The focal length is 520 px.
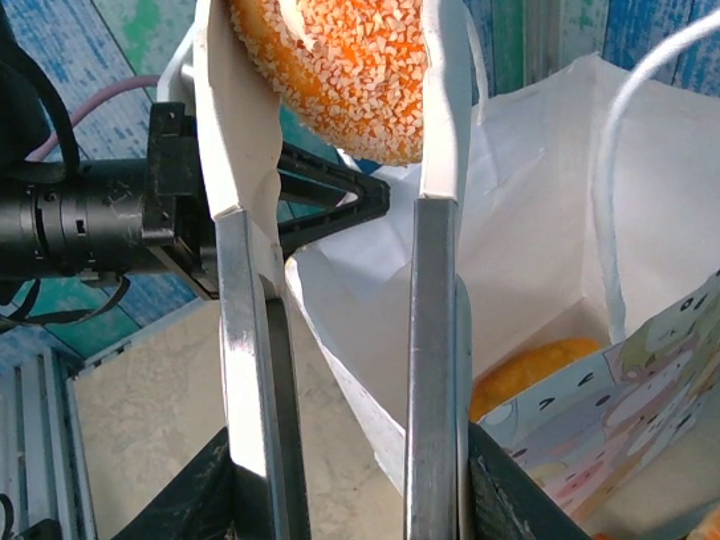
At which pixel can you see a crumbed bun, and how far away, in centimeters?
[344,51], 10.8 centimeters

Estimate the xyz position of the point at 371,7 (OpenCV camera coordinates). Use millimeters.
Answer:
(2, -52, 104)

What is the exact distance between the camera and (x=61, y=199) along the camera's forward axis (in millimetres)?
217

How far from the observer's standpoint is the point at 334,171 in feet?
0.799

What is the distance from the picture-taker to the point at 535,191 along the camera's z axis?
30.1 cm

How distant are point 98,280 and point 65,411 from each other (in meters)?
0.405

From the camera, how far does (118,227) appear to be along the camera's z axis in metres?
0.219

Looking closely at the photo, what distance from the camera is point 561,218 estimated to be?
1.072 ft

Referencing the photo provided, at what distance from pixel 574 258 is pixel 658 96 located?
0.125 meters

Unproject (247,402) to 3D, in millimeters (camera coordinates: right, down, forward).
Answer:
(-18, 21, 81)

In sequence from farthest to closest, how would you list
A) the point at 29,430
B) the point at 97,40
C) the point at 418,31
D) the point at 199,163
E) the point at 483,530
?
the point at 29,430
the point at 97,40
the point at 199,163
the point at 418,31
the point at 483,530

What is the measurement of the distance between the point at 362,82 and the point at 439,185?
3.6 cm

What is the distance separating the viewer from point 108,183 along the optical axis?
0.219m

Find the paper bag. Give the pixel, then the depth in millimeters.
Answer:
[544, 195], 308 millimeters

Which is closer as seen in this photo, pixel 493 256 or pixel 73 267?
pixel 73 267

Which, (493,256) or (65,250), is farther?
(493,256)

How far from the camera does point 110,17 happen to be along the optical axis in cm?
44.1

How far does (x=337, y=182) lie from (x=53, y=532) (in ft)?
1.428

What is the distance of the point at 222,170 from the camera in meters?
0.097
